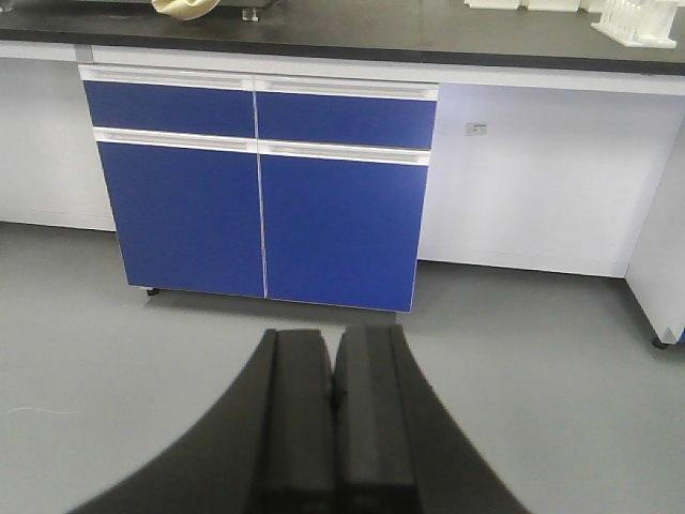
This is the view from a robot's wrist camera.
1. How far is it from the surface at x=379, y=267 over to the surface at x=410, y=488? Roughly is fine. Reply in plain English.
It comes to 1.26 meters.
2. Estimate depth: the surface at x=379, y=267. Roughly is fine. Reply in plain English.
1.32 meters or so.
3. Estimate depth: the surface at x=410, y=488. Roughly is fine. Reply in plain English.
Maybe 0.07 meters.
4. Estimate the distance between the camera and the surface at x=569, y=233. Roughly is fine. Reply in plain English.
The surface at x=569, y=233 sits about 1.58 meters away.
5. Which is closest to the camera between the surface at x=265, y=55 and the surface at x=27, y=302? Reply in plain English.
The nearer one is the surface at x=265, y=55.
